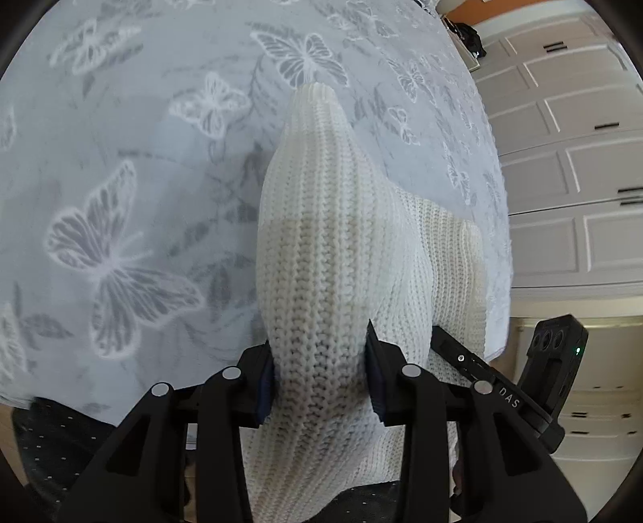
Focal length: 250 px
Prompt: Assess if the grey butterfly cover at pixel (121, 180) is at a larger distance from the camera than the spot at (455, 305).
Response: No

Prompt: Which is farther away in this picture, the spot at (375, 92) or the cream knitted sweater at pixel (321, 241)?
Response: The spot at (375, 92)

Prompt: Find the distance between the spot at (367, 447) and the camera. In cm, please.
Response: 10.1 centimeters

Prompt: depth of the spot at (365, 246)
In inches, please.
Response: 4.0 inches

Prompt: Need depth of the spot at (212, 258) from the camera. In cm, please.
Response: 17.2 centimeters

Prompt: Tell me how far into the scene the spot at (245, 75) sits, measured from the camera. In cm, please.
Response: 18.9 centimeters

